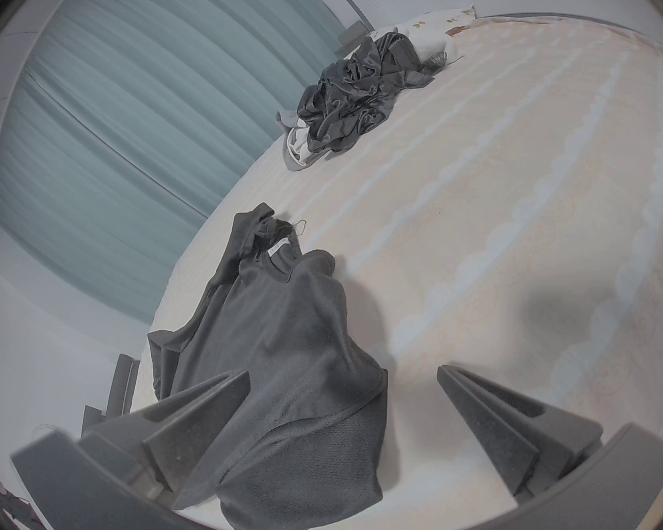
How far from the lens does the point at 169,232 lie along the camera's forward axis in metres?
1.452

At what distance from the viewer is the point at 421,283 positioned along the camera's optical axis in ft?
0.420

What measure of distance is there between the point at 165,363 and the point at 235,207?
1.748 feet

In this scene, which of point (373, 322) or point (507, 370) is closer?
point (507, 370)

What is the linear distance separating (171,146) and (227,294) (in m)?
1.518

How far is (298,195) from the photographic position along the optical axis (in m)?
0.339

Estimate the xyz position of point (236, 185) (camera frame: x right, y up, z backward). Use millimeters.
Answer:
(-549, 458, -1088)

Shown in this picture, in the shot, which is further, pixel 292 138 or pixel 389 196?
pixel 292 138

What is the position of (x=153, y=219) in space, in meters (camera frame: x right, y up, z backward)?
(-1.440, 0.374, -1.337)

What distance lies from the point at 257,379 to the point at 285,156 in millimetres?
418

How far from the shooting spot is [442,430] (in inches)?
3.04

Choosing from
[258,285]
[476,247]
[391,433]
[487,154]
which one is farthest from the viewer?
[258,285]

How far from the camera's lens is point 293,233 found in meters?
0.270

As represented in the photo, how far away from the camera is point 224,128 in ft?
3.810

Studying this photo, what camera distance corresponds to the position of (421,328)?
11.4cm

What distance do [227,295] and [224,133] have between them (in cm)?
141.8

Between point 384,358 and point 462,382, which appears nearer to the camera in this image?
point 462,382

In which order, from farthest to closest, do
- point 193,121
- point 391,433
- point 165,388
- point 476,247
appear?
point 193,121
point 165,388
point 476,247
point 391,433

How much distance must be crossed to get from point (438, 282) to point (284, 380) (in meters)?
0.129

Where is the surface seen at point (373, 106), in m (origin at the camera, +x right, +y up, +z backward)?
(0.071, 0.277, -0.303)

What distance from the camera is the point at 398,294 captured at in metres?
0.135

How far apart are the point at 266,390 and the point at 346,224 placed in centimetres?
17.1

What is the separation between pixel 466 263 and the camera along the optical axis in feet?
0.373
